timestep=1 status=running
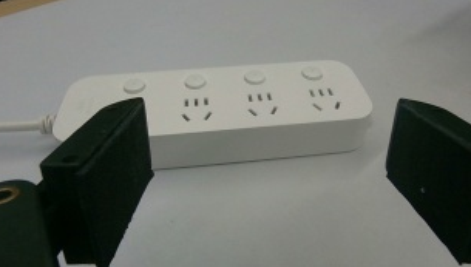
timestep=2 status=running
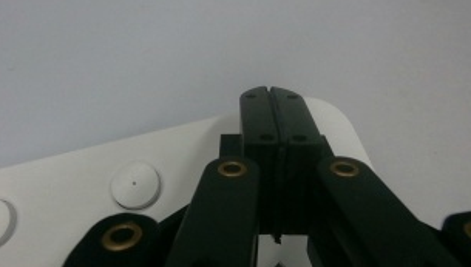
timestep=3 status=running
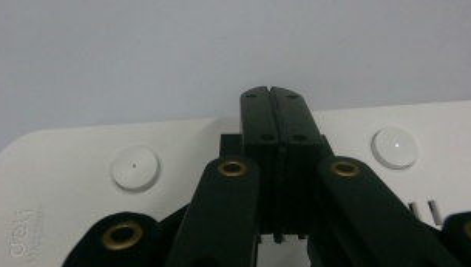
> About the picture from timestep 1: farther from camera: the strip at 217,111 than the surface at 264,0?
No.
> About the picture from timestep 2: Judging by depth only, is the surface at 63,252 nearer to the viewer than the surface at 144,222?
No.
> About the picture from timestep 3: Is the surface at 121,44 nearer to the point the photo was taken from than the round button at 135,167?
No.
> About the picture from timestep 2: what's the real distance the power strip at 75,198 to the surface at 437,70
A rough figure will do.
Estimated: 7 inches.
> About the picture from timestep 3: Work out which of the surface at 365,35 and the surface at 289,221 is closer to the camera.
I'd say the surface at 289,221.
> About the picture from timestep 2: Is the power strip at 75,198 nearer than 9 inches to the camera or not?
Yes.
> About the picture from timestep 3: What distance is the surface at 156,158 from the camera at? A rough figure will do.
The surface at 156,158 sits about 4 inches away.
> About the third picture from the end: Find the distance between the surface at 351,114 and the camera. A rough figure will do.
Looks like 8 inches.
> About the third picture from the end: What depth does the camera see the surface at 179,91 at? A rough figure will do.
About 9 inches from the camera.
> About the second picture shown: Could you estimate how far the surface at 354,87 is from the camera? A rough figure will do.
Somewhere near 6 inches.
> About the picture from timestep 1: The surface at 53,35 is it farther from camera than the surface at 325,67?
Yes.
